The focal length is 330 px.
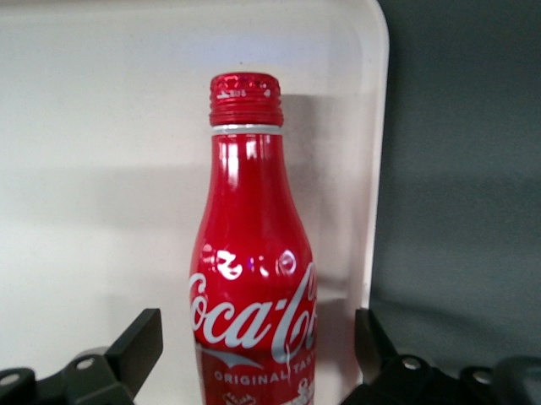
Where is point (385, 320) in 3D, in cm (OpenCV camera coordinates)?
(5.8, 6.1, 16.8)

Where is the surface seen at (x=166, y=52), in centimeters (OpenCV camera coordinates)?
(-5.7, -7.9, 17.0)

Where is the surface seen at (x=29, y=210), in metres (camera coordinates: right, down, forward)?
(-0.151, 0.005, 0.199)

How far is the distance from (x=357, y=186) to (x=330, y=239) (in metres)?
0.030

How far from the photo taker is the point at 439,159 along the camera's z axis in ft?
0.503

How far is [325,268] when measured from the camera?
0.557ft

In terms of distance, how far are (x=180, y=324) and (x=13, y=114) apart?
15.9 cm

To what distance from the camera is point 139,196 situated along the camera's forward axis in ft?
0.602

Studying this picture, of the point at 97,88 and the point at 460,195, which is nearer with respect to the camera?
the point at 460,195

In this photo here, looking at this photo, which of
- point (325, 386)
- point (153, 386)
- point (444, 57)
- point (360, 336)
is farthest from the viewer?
point (153, 386)

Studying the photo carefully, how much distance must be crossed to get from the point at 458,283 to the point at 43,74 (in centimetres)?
25.1

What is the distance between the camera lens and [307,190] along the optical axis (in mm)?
166

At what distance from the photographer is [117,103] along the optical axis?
178 mm

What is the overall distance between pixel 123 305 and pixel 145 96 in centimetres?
12.4

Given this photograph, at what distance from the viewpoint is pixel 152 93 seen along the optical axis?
0.174 m

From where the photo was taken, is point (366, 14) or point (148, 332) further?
point (366, 14)

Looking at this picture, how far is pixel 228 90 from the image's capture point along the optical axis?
0.406ft

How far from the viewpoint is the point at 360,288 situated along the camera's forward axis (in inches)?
6.54

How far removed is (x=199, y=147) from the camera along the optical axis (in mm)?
173

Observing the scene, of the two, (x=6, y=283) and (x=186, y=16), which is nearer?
(x=186, y=16)

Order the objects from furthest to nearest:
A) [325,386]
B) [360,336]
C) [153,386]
[153,386]
[325,386]
[360,336]

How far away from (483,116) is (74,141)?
0.702 ft

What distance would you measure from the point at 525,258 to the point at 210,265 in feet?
0.477
